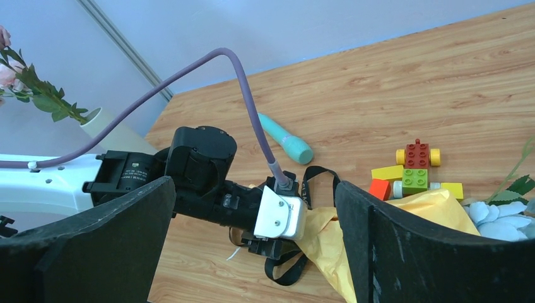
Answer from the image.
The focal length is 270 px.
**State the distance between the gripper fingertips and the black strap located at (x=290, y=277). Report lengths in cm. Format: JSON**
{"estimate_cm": 32.1}

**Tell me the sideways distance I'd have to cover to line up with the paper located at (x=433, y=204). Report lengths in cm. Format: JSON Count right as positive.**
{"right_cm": 19.3}

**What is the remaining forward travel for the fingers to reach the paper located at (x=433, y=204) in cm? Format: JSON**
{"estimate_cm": 6.3}

